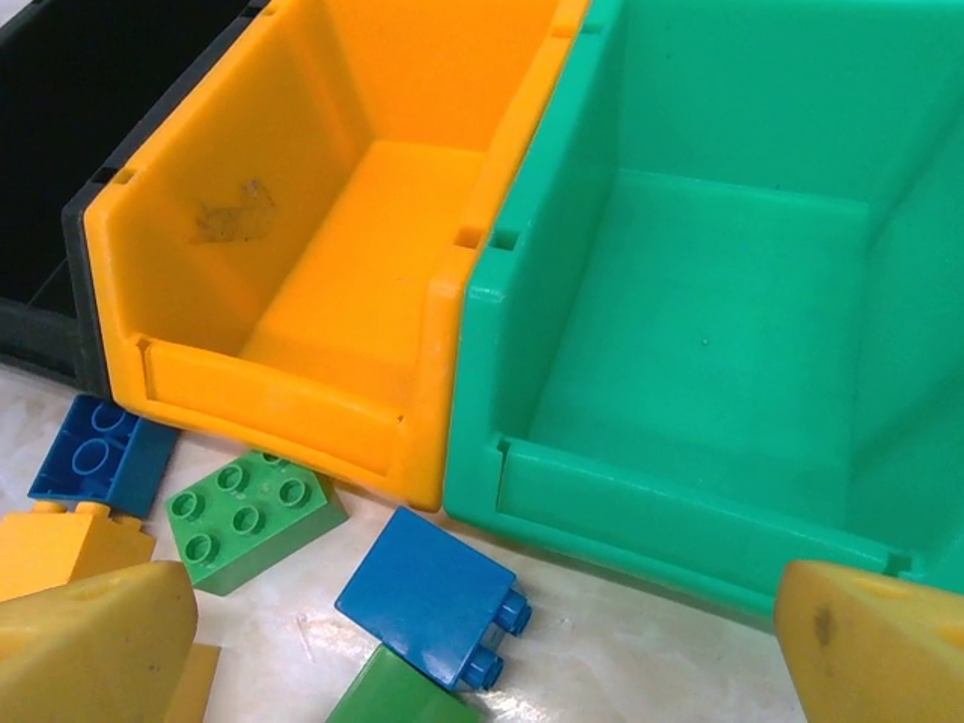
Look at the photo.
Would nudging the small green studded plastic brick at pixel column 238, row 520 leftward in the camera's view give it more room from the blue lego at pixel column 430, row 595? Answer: yes
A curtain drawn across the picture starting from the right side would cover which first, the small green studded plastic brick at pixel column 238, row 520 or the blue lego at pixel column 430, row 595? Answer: the blue lego
